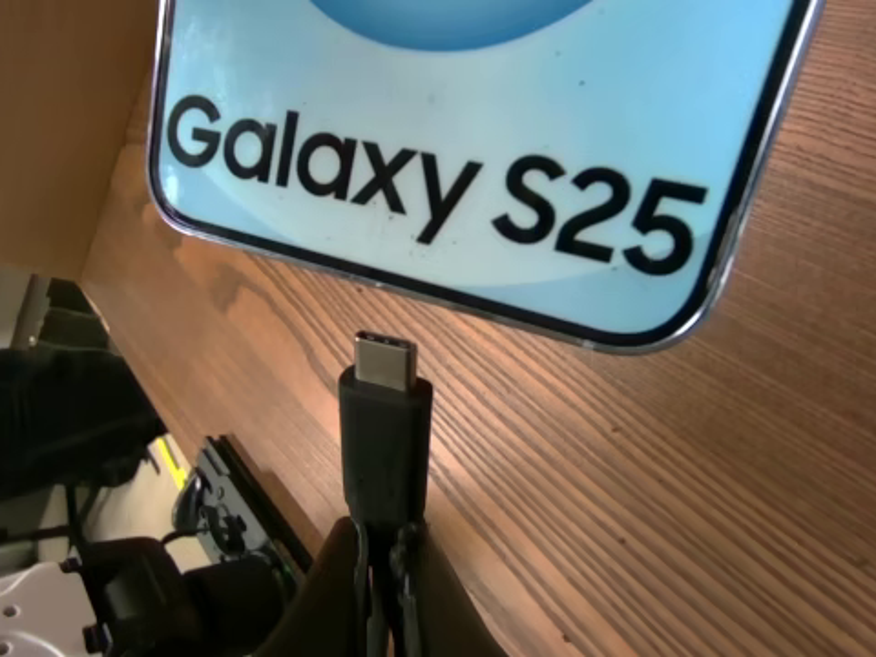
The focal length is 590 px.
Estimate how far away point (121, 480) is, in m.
2.176
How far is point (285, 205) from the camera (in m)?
0.070
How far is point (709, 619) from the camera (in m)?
0.259
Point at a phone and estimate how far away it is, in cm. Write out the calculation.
Position in the image: (488, 154)
Edges: (148, 176), (758, 176)
Apparent size = 758 − 148 = 610 px
Actual size ≈ 6.8 cm
Depth = focal length × actual size / apparent size = 590 × 6.8 / 610 = 6.6 cm
